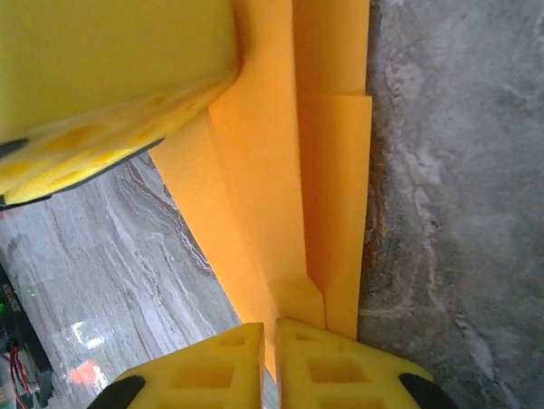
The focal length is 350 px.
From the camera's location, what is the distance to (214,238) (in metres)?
0.102

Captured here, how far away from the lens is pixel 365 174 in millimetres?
68

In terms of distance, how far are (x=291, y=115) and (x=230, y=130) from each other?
18 mm

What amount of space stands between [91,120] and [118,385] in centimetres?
4.5

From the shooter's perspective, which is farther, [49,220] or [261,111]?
[49,220]

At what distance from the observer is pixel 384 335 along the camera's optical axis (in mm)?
74

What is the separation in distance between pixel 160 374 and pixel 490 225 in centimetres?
6.3

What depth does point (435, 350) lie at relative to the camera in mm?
67

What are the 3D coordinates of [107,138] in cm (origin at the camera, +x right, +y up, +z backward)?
(-3.0, 1.2, -6.4)

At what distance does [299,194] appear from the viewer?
0.076m

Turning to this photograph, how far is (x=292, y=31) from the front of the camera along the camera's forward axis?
6.6 centimetres

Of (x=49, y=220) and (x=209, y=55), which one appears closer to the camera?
(x=209, y=55)

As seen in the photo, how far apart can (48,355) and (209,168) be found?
33.1cm

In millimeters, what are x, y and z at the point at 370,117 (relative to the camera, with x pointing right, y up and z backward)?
(18, 16, -65)

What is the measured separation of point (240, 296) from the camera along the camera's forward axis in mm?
101

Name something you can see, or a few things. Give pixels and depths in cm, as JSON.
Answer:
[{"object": "paper", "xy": [276, 194], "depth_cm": 8.0}]

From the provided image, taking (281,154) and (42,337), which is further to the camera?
(42,337)

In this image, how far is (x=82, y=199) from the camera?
178mm
